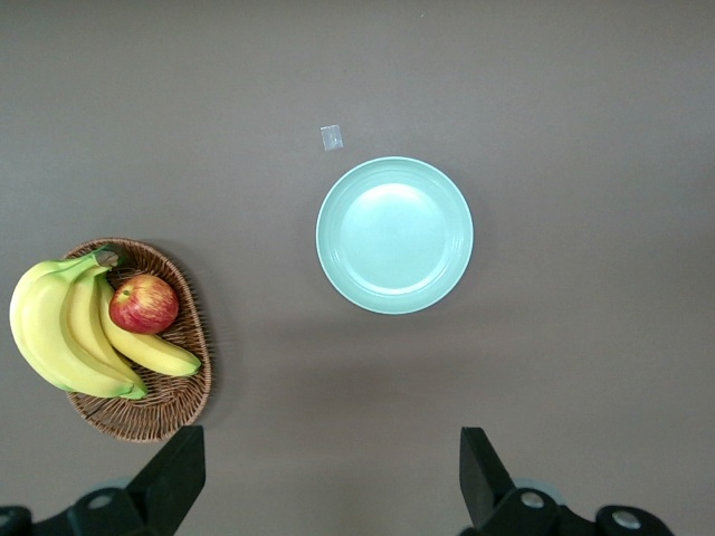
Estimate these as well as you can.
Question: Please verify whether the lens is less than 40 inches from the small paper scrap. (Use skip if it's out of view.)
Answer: Yes.

